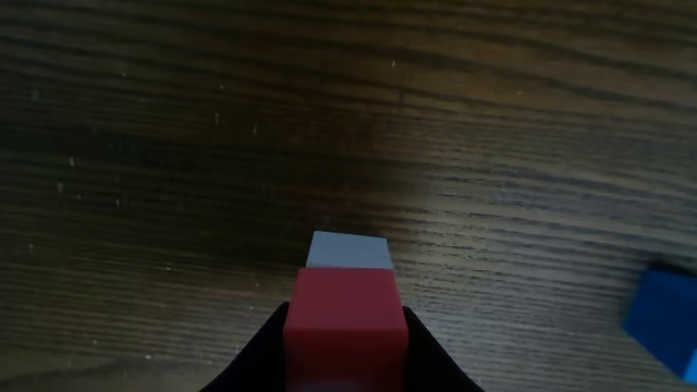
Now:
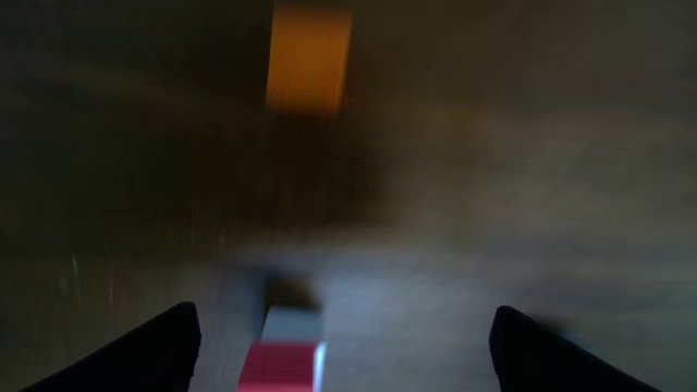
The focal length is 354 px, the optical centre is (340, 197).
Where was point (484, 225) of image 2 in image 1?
[616, 118]
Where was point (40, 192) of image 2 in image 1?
[18, 60]
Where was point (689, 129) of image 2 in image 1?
out of view
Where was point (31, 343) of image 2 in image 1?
[26, 260]
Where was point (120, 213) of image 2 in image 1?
[121, 92]
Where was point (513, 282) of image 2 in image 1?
[649, 201]
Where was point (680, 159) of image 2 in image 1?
out of view
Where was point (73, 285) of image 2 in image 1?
[69, 189]
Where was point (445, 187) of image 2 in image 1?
[567, 59]
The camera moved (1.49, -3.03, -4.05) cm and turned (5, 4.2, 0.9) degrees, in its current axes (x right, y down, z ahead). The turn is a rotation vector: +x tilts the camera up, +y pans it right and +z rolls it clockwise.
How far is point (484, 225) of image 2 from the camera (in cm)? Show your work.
Same point in image 1: (616, 118)
Lens distortion: small
Corrected for the turn = (616, 118) rotated by (-5, -4.2, -0.9) degrees = (572, 149)
Parallax in x = 572 - 484 = 88 px
Pixels from centre = 572 - 340 = 232 px
Depth = (focal length * move right - pixels from centre * move ahead) / parallax = (354 * 1.49 - 232 * (-4.05)) / 88 = (527.46 - (-939.6)) / 88 = 1467.06 / 88 = 16.7 cm
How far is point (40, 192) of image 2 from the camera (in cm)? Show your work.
Same point in image 1: (18, 60)
Lens distortion: small
Corrected for the turn = (18, 60) rotated by (-5, -4.2, -0.9) degrees = (-24, 91)
Parallax in y = 91 - 192 = -101 px
Pixels from centre = 91 - 197 = -106 px
Depth = (focal length * move down - pixels from centre * move ahead) / parallax = (354 * (-3.03) - (-106) * (-4.05)) / (-101) = (-1072.62 - 429.3) / (-101) = -1501.92 / (-101) = 14.9 cm
